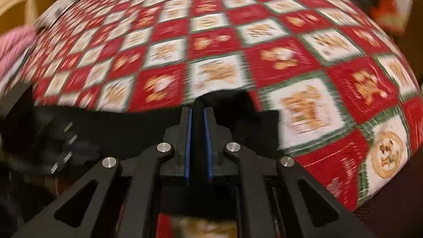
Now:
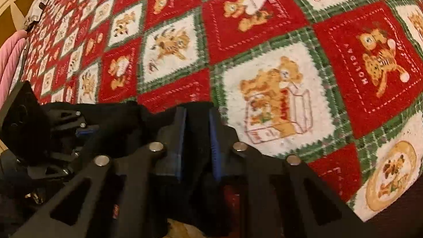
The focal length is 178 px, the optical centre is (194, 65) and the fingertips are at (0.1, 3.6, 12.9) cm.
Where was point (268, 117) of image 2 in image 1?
[302, 118]
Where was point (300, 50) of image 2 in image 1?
[317, 82]
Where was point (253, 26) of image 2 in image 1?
[285, 67]
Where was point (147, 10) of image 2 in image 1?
[189, 45]
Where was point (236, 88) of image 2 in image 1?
[278, 102]
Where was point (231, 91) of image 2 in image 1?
[276, 104]
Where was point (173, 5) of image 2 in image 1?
[215, 45]
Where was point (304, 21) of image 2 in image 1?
[319, 66]
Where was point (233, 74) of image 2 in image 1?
[275, 94]
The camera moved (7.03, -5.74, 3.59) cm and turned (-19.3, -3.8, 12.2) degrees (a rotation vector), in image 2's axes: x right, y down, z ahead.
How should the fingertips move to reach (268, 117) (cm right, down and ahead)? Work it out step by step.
Same point in image 1: (302, 118)
Lens distortion: large, but it has little effect on this depth
With the camera's turn undone = (302, 118) rotated by (19.3, 3.8, -12.2) degrees = (319, 32)
Shift in y = 32 - 117 = -85 px
Pixels from centre = 32 - 65 = -33 px
Depth = (focal length * move down - pixels from centre * move ahead) / shift = (178 * (-5.74) - (-33) * 3.59) / (-85) = (-1021.72 - (-118.47)) / (-85) = -903.25 / (-85) = 10.6 cm
Right of the camera ≈ 4.8 cm
Down from the camera ≈ 3.4 cm
From the fingertips = (right, down, depth) - fingertips = (4.8, 3.4, 10.6) - (0.1, 3.6, 12.9) = (4.7, -0.2, -2.3) cm
If I closed now, would that point be between the fingertips? maybe
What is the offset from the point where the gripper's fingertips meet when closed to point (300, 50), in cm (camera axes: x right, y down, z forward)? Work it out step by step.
Same point in image 1: (317, 82)
Lens distortion: large, but it has little effect on this depth
With the camera's turn undone = (317, 82) rotated by (19.3, 3.8, -12.2) degrees = (337, -10)
Shift in y = -10 - 50 = -60 px
Pixels from centre = -10 - 65 = -75 px
Depth = (focal length * move down - pixels from centre * move ahead) / shift = (178 * (-5.74) - (-75) * 3.59) / (-60) = (-1021.72 - (-269.25)) / (-60) = -752.47 / (-60) = 12.5 cm
Right of the camera ≈ 8.5 cm
Down from the camera ≈ -1.2 cm
From the fingertips = (right, down, depth) - fingertips = (8.5, -1.2, 12.5) - (0.1, 3.6, 12.9) = (8.4, -4.8, -0.4) cm
If I closed now, would that point be between the fingertips? no
